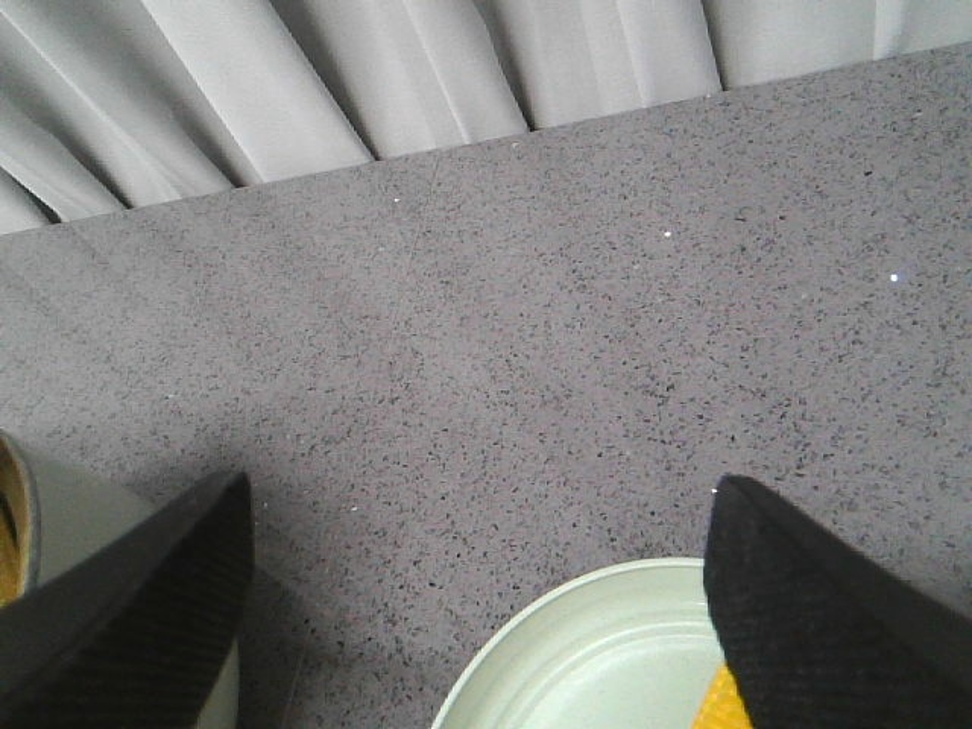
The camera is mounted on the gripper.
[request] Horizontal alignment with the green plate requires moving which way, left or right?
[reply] right
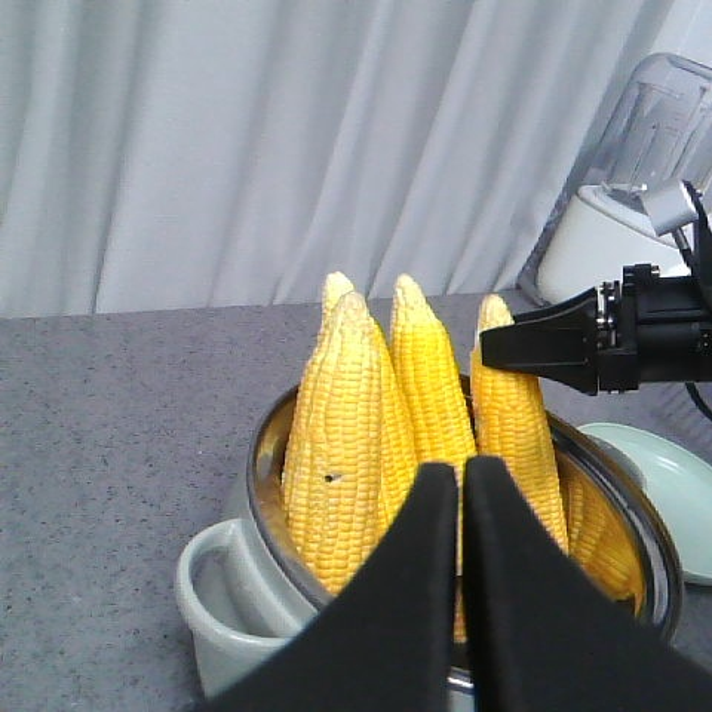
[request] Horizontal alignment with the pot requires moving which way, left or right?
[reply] left
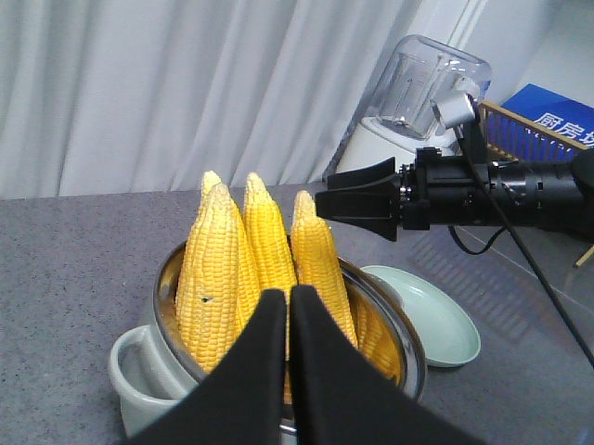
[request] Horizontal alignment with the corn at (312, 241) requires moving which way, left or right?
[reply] right
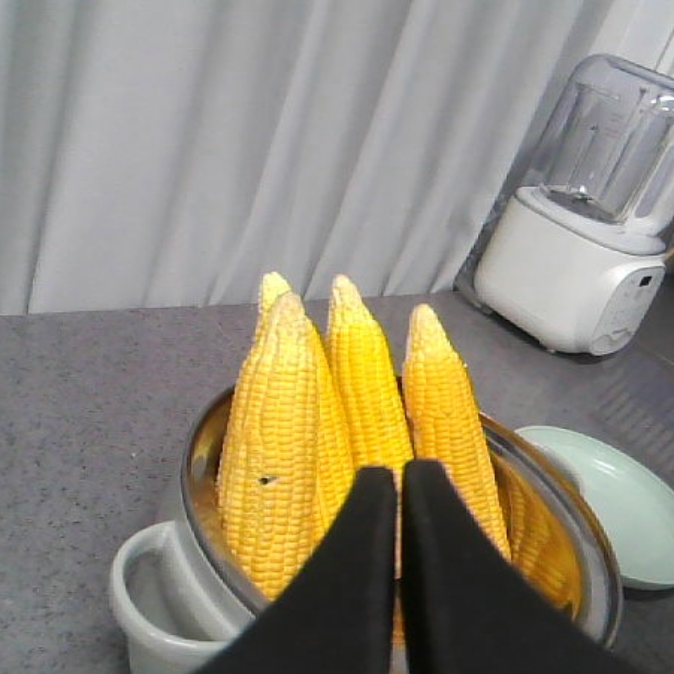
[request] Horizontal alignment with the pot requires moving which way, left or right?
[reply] left
